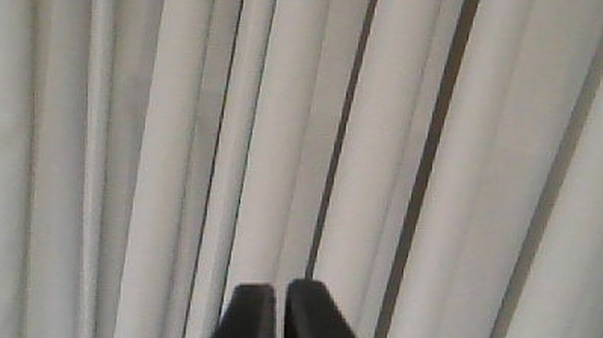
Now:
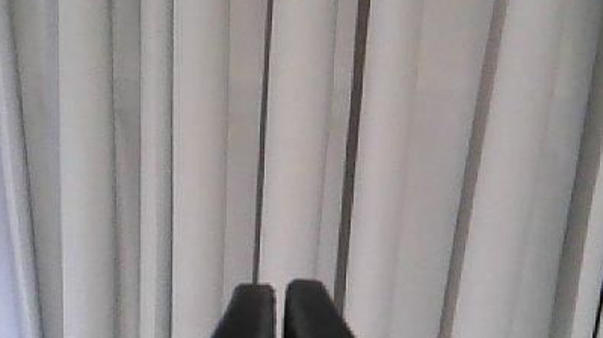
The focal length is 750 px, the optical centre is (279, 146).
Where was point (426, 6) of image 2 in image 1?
[517, 69]
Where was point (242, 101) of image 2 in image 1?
[319, 132]
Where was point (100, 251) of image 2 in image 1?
[162, 252]
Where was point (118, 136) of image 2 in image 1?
[195, 147]
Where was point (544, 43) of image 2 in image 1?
out of view
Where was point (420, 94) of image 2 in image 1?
[497, 152]
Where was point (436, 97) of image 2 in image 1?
[511, 157]
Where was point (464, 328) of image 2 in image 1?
out of view
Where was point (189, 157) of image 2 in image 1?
[261, 180]
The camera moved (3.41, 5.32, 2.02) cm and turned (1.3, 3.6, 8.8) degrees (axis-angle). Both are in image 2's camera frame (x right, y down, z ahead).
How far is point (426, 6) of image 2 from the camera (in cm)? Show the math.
In image 1: (517, 69)
Lens distortion: small
Corrected for the turn = (517, 69) rotated by (-1.3, -3.6, -8.8) degrees = (453, 56)
Disparity in y = 56 - 6 = 50 px
Pixels from centre = 56 - 146 = -90 px
Depth = (focal length * move down - pixels from centre * move ahead) / disparity = (750 * 5.32 - (-90) * 2.02) / 50 = (3990 - (-181.8)) / 50 = 4171.8 / 50 = 83.4 cm
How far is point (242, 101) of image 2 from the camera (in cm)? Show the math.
In image 1: (319, 132)
Lens distortion: small
Corrected for the turn = (319, 132) rotated by (-1.3, -3.6, -8.8) degrees = (271, 147)
Disparity in y = 147 - 101 = 46 px
Pixels from centre = 147 - 146 = 1 px
Depth = (focal length * move down - pixels from centre * move ahead) / disparity = (750 * 5.32 - 1 * 2.02) / 46 = (3990 - 2.02) / 46 = 3987.98 / 46 = 86.7 cm
